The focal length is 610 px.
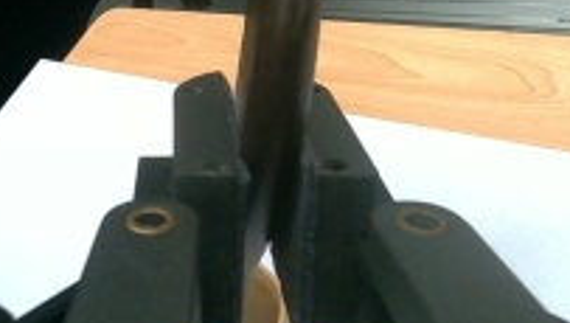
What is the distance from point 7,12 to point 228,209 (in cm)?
132.9

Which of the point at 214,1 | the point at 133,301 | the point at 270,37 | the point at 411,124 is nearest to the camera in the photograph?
the point at 133,301

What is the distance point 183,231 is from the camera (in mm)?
72

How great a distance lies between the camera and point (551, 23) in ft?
3.814

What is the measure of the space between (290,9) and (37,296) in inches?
15.60

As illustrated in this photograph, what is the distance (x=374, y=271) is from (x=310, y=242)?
0.012 metres

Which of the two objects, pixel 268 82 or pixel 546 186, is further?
pixel 546 186

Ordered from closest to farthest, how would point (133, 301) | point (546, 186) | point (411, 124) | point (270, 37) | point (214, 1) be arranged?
point (133, 301) → point (270, 37) → point (546, 186) → point (411, 124) → point (214, 1)

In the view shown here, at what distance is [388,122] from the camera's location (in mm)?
393

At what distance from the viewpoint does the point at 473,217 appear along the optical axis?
339 mm

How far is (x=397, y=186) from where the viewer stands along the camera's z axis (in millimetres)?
365

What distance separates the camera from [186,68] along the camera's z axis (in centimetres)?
53.2

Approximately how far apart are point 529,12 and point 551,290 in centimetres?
100.8

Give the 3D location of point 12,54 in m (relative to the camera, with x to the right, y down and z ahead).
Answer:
(-0.600, -0.233, 1.258)

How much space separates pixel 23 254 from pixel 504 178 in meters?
0.331

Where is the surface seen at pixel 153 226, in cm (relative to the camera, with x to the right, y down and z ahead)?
(-1.6, 0.8, 7.3)

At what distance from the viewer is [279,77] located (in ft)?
0.269

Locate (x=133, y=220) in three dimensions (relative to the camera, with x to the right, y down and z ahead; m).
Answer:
(-0.018, 0.007, 0.073)

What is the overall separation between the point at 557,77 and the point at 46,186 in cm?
37.4

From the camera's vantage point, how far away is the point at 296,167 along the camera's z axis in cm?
8.8

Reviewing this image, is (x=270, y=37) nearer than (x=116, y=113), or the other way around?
(x=270, y=37)

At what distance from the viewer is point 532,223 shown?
32.7 cm
